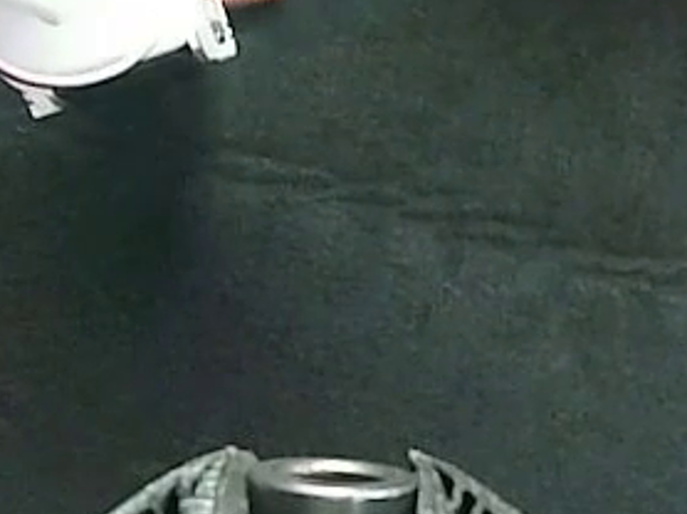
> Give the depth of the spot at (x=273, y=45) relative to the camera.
About 36.0 centimeters.
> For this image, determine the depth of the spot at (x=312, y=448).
About 32.4 centimeters.
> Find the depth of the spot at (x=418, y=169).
About 35.3 centimeters.
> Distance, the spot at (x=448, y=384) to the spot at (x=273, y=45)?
About 12.0 centimeters.
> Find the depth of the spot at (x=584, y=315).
About 34.5 centimeters.
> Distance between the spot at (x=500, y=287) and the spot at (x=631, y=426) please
About 5.7 centimeters.
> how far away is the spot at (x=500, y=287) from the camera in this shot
About 34.5 centimeters.
